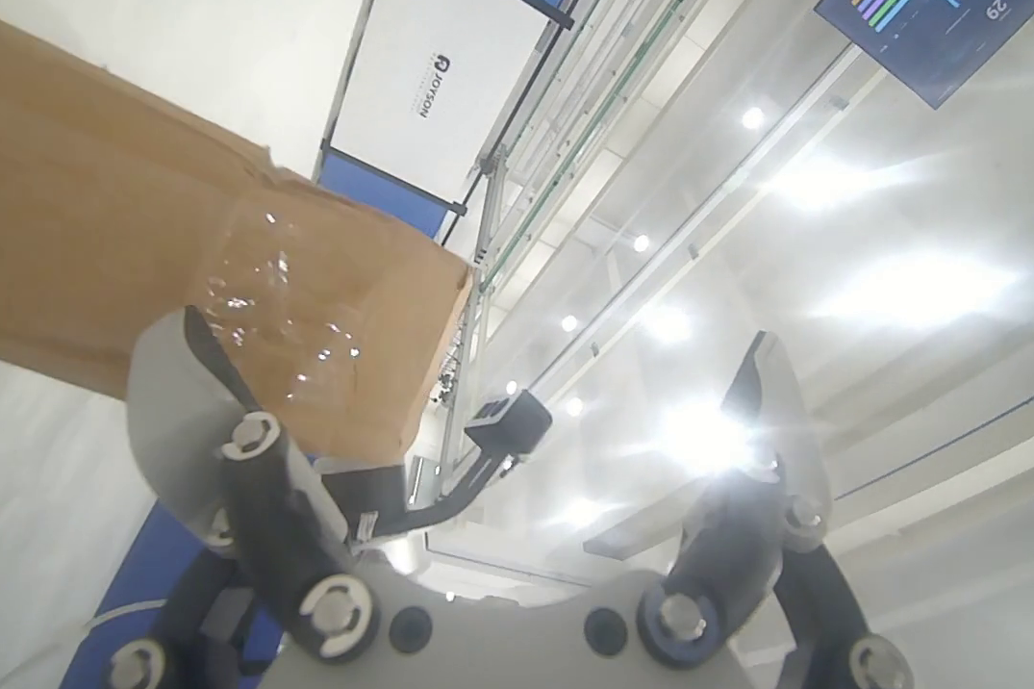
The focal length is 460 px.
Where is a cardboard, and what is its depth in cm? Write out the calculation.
Pixel: (79, 208)
Endpoints: (109, 394), (234, 135)
Size in pixels = √((234 - 109)² + (394 - 135)²) = 288 px
True size ≈ 7.4 cm
Distance from the camera = focal length · true size / size in pixels = 460 · 7.4 / 288 = 11.8 cm
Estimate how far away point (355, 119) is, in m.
3.100
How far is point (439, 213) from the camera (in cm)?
348.0
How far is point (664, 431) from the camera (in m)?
5.447
